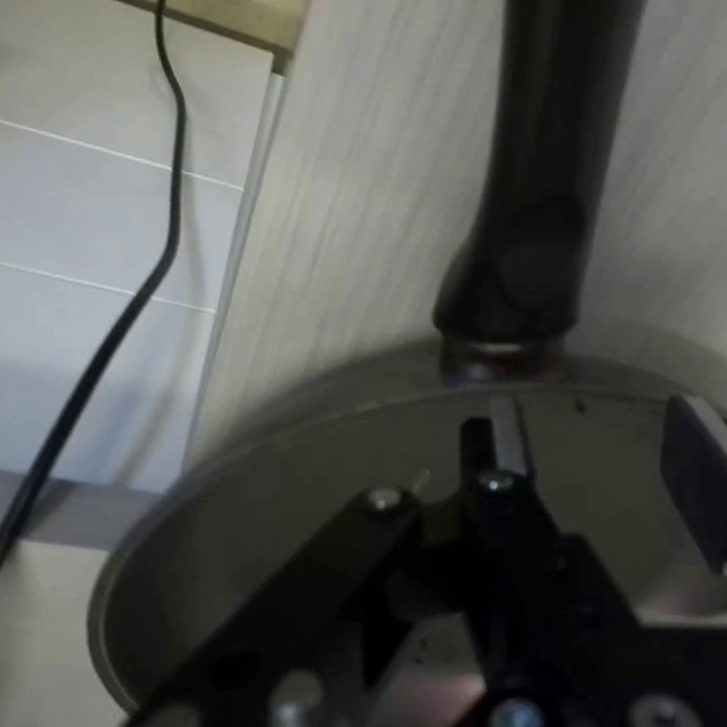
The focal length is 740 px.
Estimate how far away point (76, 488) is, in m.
0.359
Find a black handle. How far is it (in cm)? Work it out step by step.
Position in the image: (513, 281)
Opposite edges: (492, 158), (601, 181)
Apparent size = sqrt((601 - 492)**2 + (181 - 158)**2) = 111 px
True size ~ 2.9 cm
Distance from the camera = focal length * true size / apparent size = 740 * 2.9 / 111 = 19.3 cm
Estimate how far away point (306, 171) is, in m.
0.239
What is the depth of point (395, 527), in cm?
11.2
